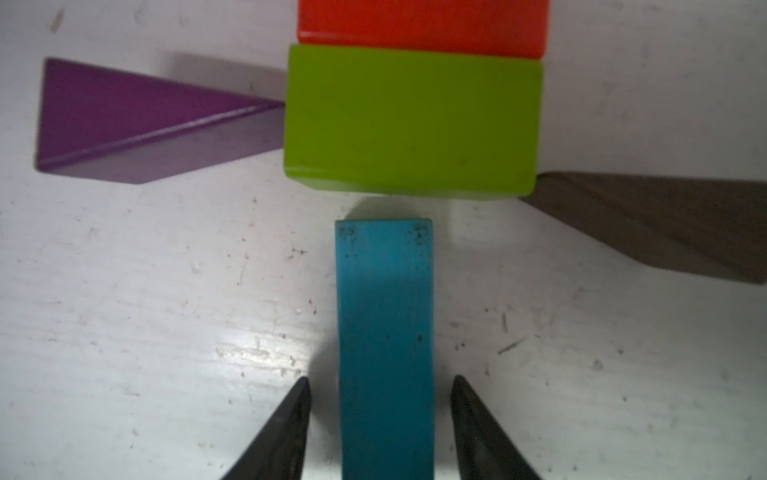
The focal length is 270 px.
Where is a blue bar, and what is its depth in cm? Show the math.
Location: (386, 331)
Edges: (339, 349), (432, 349)
Apparent size = 432 − 339 = 93 px
Actual size ≈ 2.8 cm
Distance = focal length × actual size ÷ apparent size = 270 × 2.8 ÷ 93 = 8.1 cm
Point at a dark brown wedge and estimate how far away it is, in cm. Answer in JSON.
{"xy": [663, 225], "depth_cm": 6.7}
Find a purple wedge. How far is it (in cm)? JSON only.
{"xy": [137, 120], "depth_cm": 6.5}
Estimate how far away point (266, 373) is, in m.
0.10
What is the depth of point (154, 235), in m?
0.09
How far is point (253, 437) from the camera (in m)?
0.10
